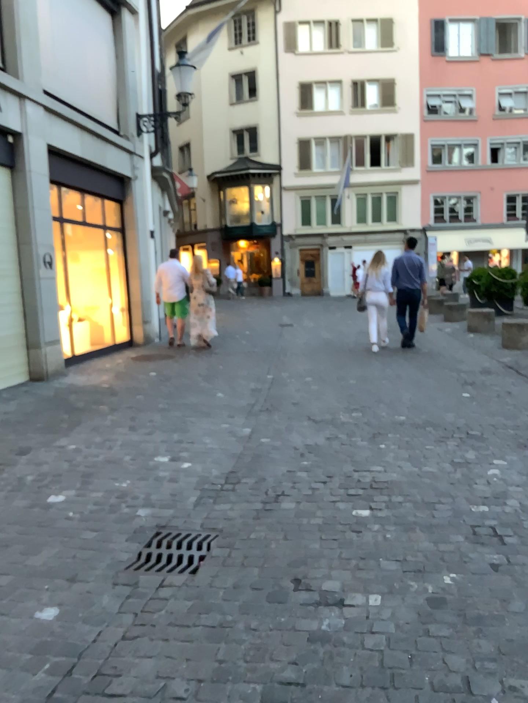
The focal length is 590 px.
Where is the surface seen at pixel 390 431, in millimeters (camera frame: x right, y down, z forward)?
(1040, 712, 4816)

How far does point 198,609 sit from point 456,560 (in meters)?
1.18

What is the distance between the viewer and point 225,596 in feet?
8.25

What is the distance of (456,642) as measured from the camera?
6.91ft

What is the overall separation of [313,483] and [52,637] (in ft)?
6.27

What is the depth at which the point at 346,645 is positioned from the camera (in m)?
2.12

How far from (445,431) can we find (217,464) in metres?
1.86

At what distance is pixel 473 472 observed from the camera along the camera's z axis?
12.4ft

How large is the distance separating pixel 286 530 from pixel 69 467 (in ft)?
6.09

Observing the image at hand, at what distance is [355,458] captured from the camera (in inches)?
166

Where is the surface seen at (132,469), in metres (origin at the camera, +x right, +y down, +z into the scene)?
(-0.92, 0.89, 4.18)

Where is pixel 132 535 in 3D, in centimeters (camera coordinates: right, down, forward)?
(-70, 103, 316)

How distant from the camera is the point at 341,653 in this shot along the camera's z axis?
2.08m

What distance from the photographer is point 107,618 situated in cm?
240

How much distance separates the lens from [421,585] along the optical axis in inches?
98.5

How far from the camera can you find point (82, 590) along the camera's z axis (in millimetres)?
2611
